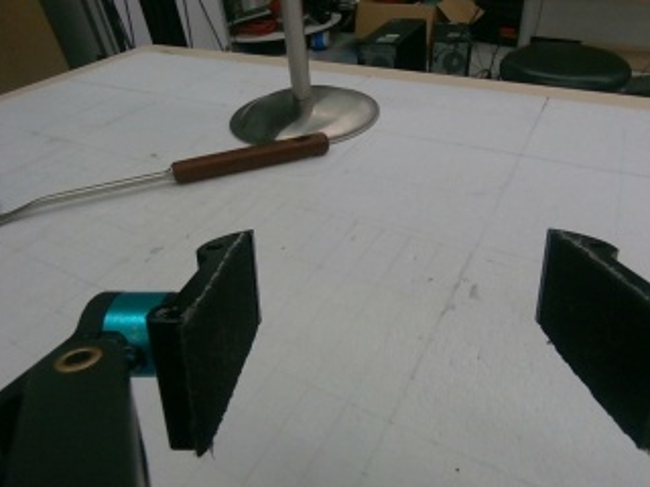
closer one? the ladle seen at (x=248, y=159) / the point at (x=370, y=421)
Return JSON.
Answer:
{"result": "point at (x=370, y=421)"}
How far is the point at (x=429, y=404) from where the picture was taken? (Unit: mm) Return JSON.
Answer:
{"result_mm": 188}
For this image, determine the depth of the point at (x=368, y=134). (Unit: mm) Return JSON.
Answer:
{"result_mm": 396}
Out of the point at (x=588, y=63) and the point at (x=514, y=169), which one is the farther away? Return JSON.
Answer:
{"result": "point at (x=588, y=63)"}
